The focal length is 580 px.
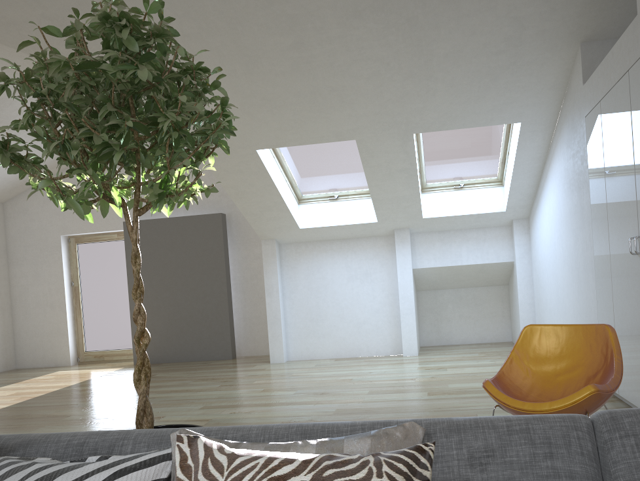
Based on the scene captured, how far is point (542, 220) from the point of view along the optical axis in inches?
260

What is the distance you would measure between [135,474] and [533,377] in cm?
247

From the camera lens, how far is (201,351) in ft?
29.5

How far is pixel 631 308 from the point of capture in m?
3.73

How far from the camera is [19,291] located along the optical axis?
10019 millimetres

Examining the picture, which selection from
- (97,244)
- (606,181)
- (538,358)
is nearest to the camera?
(538,358)

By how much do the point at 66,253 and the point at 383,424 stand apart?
9634 mm

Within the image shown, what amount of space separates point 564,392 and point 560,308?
308 centimetres

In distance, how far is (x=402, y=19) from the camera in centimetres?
458

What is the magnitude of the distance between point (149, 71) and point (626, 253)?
331 cm

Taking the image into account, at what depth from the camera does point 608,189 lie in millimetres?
4117

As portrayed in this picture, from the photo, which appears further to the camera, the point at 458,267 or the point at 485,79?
the point at 458,267

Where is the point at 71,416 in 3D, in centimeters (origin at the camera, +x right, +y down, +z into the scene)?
(-228, 162, 539)

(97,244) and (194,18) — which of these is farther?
(97,244)

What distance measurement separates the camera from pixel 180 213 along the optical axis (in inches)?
375

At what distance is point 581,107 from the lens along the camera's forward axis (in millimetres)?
4773

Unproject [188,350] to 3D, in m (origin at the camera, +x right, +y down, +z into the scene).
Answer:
(-2.03, 1.70, 9.03)

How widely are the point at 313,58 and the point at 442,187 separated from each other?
122 inches

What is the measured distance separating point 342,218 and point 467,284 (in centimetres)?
220

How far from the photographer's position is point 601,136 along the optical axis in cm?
424

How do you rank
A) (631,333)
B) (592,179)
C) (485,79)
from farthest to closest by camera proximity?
(485,79) > (592,179) > (631,333)

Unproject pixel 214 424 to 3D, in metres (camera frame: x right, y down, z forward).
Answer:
(-0.83, 1.45, 4.54)

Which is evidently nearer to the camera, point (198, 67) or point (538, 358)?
point (198, 67)
